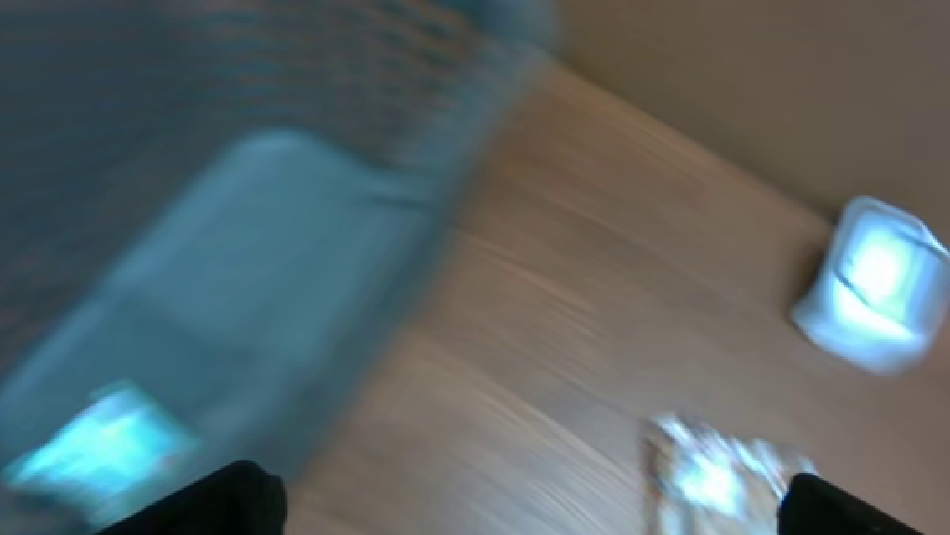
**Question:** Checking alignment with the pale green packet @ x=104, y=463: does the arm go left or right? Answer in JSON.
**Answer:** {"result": "left"}

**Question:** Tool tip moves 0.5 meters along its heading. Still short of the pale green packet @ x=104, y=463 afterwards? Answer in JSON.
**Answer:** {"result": false}

